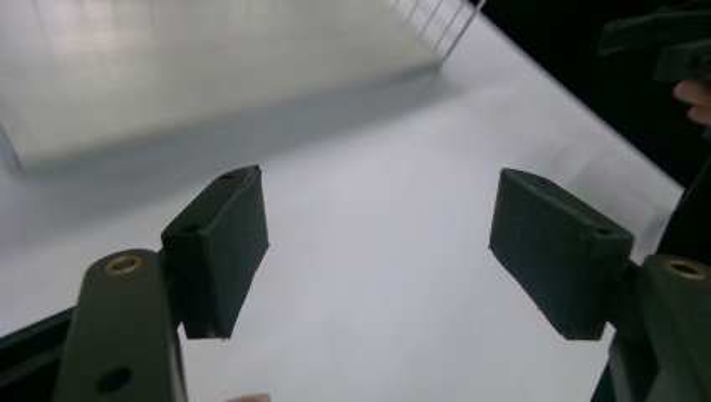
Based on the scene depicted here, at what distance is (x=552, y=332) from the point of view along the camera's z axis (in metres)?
0.271

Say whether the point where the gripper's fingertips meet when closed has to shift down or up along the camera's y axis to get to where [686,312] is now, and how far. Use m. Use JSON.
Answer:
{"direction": "down", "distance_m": 0.022}

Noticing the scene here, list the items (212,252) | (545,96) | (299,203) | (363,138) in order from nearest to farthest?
1. (212,252)
2. (299,203)
3. (363,138)
4. (545,96)

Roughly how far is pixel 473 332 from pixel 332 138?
0.178m

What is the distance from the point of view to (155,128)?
0.748 ft

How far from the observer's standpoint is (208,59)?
279 mm

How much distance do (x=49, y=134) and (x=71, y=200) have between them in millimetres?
41

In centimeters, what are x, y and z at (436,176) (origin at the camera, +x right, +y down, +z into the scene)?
(7.1, -2.2, 31.9)

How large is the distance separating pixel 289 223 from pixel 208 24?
191 millimetres

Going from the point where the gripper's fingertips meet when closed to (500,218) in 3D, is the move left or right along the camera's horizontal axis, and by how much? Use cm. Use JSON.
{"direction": "right", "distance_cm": 3.9}

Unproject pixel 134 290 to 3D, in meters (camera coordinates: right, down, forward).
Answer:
(-0.039, 0.016, 0.063)

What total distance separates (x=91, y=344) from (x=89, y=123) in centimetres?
21.0

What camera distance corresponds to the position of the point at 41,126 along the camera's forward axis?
20.1 cm

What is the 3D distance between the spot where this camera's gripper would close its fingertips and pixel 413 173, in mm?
207

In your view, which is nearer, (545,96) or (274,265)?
(274,265)

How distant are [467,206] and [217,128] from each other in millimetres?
209

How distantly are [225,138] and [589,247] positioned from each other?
0.234 m

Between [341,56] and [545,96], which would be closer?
[341,56]

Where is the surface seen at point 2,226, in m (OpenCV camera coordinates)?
(-0.171, 0.012, 0.175)

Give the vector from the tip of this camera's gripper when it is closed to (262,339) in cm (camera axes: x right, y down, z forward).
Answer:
(-5.4, 7.7, 8.3)

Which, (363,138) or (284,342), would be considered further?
(363,138)

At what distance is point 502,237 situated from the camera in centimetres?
10.7

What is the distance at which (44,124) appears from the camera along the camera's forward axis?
202mm

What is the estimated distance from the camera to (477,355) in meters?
0.234

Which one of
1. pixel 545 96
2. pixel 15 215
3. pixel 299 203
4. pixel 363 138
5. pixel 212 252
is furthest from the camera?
pixel 545 96

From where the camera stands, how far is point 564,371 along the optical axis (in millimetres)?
254

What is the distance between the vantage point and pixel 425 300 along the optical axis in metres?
0.242
